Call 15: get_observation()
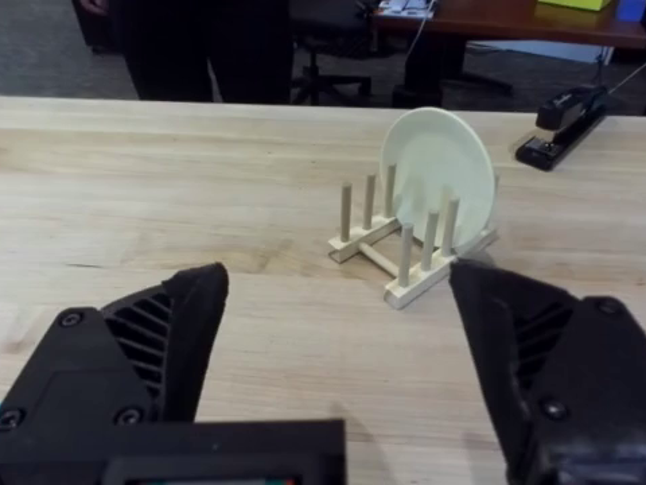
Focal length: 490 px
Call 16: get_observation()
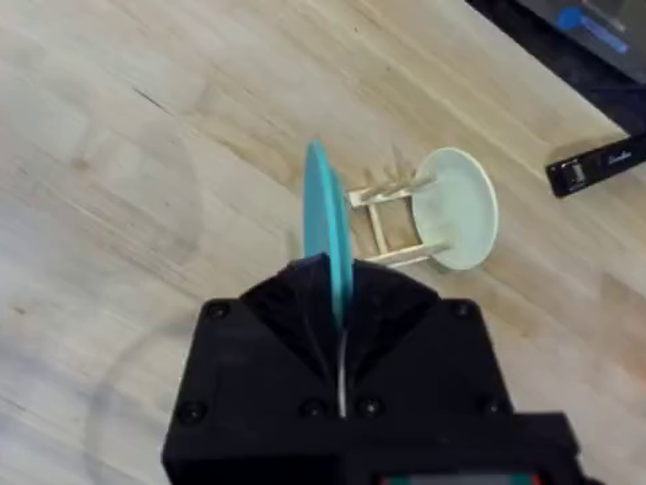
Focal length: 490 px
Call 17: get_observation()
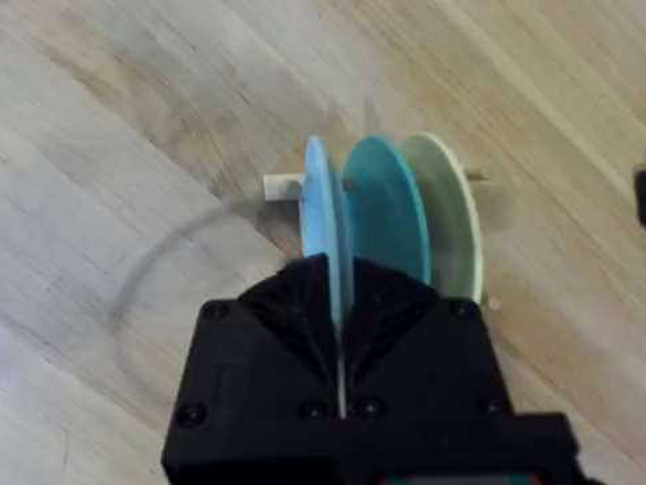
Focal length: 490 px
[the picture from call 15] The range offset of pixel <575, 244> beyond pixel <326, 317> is 0.059 m.
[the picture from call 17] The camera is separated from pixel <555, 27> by 0.321 m.
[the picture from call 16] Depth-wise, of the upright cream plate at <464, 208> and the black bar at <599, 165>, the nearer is the upright cream plate.
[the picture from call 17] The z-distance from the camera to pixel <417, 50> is 0.310 m.
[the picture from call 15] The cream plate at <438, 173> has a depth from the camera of 0.388 m.
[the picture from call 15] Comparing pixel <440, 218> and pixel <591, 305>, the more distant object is pixel <440, 218>.
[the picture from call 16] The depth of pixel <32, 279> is 0.410 m.
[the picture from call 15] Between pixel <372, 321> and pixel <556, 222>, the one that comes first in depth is pixel <372, 321>.
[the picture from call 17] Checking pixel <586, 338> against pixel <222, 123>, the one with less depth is pixel <222, 123>.
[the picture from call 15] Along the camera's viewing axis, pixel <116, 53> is 3.265 m out.
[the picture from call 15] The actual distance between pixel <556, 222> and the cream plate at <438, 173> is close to 0.146 m.
